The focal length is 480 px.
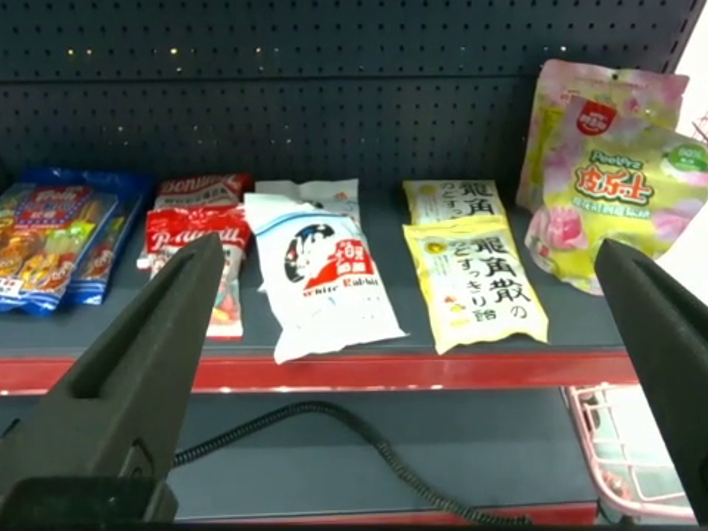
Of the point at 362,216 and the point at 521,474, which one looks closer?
the point at 362,216

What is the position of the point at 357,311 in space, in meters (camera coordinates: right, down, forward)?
(0.005, 0.045, 0.474)

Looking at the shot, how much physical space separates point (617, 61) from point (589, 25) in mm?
58

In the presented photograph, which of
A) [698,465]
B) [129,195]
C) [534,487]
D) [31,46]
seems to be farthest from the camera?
[534,487]

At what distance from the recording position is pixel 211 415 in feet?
2.71

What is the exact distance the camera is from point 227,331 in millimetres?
490

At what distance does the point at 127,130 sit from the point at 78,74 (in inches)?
2.95

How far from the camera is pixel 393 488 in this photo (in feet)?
2.41

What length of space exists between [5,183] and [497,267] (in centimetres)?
64.0

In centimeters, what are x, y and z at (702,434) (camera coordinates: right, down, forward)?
(6.1, 2.9, 8.1)

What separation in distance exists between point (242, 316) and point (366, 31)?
0.33 meters

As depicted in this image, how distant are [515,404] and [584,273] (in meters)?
0.37

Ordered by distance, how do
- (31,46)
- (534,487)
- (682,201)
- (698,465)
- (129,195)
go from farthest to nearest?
(534,487)
(129,195)
(31,46)
(682,201)
(698,465)

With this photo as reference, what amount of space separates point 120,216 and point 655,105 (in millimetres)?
631

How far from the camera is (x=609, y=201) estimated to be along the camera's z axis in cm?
47.6

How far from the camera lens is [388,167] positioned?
639mm

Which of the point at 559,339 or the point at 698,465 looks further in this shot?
the point at 559,339

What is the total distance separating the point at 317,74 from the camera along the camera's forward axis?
553 mm

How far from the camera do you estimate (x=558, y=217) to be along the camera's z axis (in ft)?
1.70

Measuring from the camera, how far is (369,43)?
52.7cm

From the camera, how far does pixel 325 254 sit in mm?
503

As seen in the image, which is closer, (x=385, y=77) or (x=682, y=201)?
(x=682, y=201)

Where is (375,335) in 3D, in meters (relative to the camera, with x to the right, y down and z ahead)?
(0.022, 0.068, 0.471)
